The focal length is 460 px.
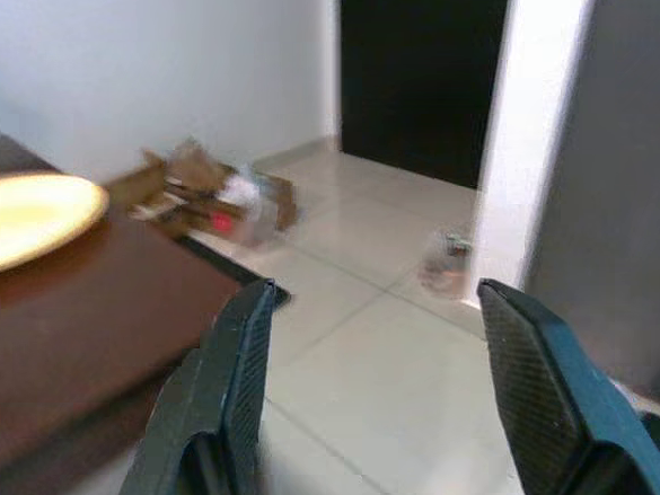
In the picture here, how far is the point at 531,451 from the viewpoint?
81 mm

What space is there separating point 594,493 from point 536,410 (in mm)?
14

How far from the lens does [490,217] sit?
112.3 centimetres

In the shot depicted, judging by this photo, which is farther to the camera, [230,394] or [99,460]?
[99,460]

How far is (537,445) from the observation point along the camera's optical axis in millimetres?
78

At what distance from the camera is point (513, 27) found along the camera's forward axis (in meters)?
0.912

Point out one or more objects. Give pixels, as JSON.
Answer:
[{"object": "cardboard box", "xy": [209, 201]}]

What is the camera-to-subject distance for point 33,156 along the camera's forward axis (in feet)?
2.100

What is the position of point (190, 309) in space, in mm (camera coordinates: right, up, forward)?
(-96, -43, 314)

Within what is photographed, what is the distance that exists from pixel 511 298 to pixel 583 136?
97.5cm

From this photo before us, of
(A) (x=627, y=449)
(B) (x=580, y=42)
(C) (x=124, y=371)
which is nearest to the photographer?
(A) (x=627, y=449)

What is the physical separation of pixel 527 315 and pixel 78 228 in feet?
1.325

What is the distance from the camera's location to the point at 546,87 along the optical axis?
91.6 cm

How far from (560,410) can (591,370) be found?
0.038 feet

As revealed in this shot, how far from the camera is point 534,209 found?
104.1 centimetres

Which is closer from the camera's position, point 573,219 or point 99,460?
point 99,460

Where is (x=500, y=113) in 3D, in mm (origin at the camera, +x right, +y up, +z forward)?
(376, 296, 996)

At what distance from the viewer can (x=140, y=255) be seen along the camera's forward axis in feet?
1.222
